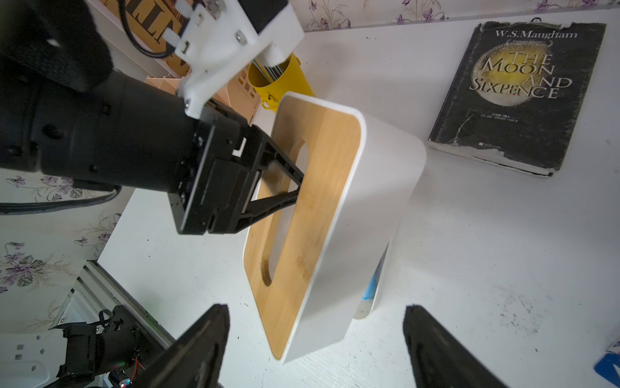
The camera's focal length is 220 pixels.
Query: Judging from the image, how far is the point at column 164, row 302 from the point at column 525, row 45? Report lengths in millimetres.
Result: 765 mm
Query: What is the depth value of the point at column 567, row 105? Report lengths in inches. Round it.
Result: 11 in
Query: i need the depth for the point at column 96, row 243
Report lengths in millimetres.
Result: 600 mm
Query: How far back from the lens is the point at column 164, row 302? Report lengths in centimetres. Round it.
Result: 45 cm
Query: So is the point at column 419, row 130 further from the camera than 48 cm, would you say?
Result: no
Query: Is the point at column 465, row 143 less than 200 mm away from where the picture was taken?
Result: no
